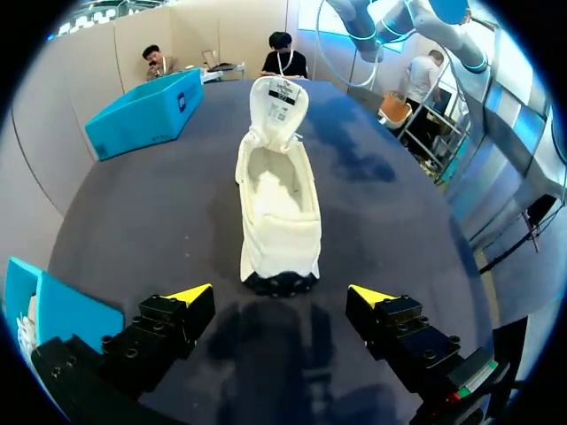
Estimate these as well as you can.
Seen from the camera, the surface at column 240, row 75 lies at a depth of one hundred sixty-seven centimetres.
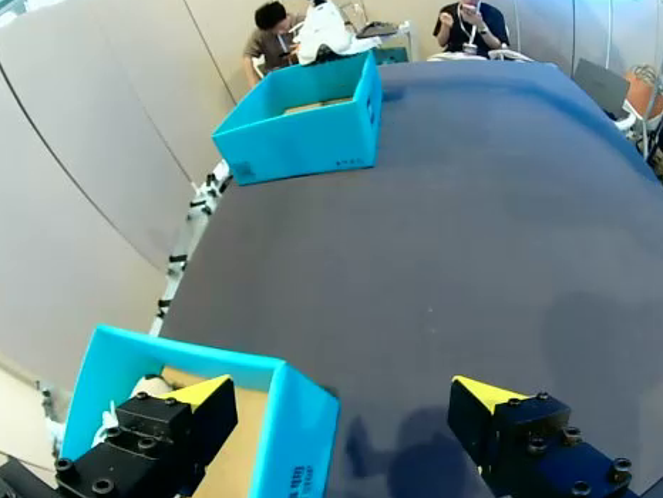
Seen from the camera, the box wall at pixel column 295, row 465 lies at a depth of nineteen centimetres.
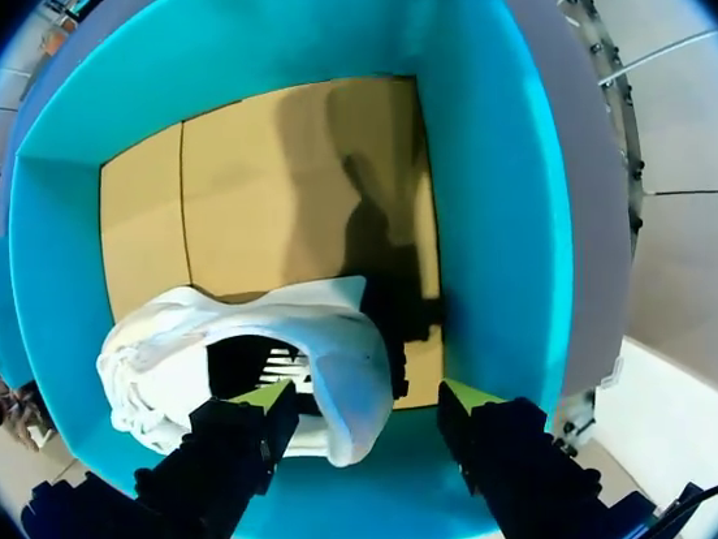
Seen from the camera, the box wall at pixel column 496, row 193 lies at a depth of ten centimetres.
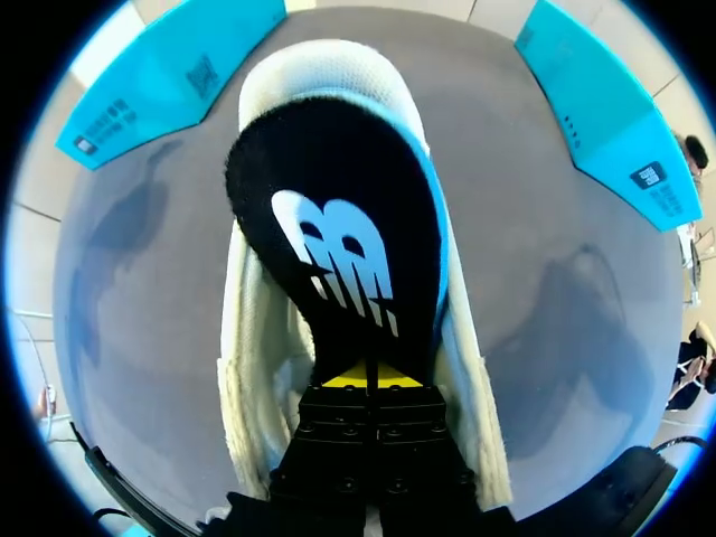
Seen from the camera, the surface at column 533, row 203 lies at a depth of sixteen centimetres.
